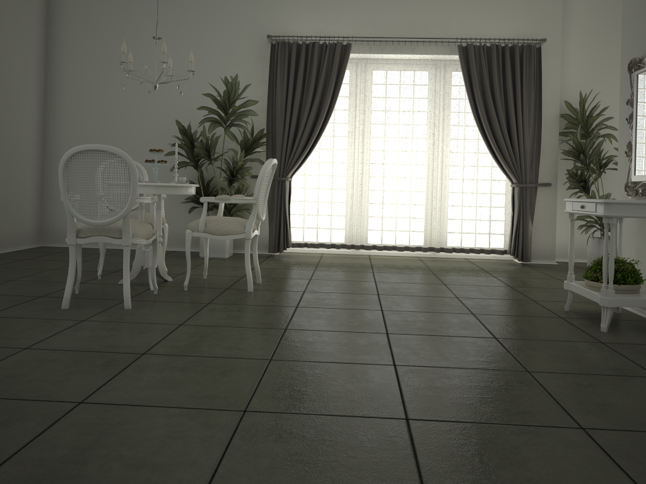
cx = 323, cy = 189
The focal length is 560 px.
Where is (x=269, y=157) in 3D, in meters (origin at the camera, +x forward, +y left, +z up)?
(6.74, 0.64, 0.39)

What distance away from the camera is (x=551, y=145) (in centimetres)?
672

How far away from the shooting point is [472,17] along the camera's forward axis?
678 cm

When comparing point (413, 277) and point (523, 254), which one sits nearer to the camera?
point (413, 277)

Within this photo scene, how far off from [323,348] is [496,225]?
14.5ft

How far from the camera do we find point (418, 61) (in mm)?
6725

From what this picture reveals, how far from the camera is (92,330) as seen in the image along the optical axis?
3.08 metres

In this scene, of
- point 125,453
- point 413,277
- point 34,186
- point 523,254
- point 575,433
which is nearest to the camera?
point 125,453

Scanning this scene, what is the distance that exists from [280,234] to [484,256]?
258cm

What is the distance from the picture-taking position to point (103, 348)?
2753 mm

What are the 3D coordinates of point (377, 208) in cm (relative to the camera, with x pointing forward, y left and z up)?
(682, -67, -23)

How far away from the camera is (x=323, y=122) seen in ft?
22.0

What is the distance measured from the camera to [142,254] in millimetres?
4527

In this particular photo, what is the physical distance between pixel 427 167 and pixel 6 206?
16.1 ft

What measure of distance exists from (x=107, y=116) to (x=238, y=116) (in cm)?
202

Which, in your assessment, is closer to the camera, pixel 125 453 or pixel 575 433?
pixel 125 453

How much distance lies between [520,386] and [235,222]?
2.62 m

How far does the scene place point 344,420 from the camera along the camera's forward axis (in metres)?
1.97

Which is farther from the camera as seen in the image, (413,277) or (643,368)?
(413,277)

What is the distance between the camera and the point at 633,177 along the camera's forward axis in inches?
155

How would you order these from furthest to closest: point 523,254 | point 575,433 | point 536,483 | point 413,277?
point 523,254 > point 413,277 > point 575,433 > point 536,483

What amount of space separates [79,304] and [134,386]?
1.74m

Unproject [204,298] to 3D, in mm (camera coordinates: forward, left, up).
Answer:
(4049, 860, -793)
